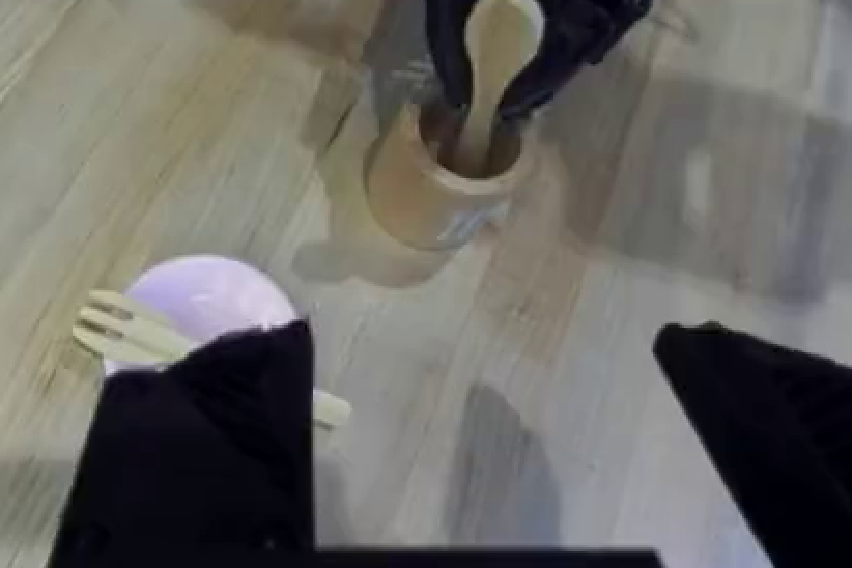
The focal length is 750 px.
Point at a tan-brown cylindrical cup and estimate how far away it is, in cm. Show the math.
Pixel: (434, 206)
Endpoints: (373, 161), (509, 199)
Size in the image = sqrt((509 - 373)**2 + (199 - 161)**2) = 141 px
Physical size ~ 6.2 cm
Depth = focal length * physical size / size in the image = 750 * 6.2 / 141 = 33.0 cm
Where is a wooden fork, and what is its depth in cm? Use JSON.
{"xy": [125, 330], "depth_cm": 29.1}
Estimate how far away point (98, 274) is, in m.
0.316
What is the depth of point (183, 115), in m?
0.348
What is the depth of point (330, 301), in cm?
33.1
